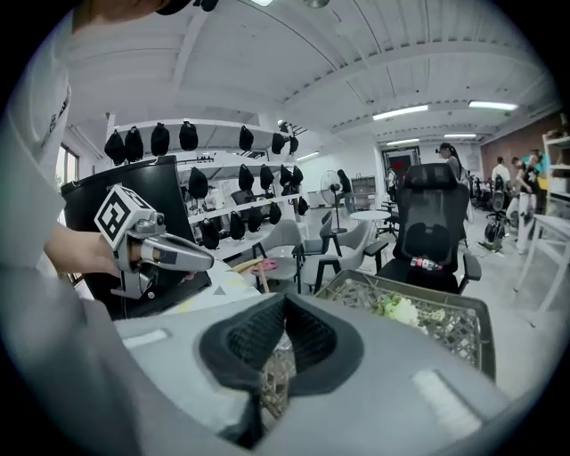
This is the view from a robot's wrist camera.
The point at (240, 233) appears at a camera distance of 118 cm.
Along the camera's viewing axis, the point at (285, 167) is 155 cm out.
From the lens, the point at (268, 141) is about 169 cm away.
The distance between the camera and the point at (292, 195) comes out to 171 cm.
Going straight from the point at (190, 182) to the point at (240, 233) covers 60 cm.
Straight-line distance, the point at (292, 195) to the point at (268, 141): 87 cm.
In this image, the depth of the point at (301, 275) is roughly 100 cm.
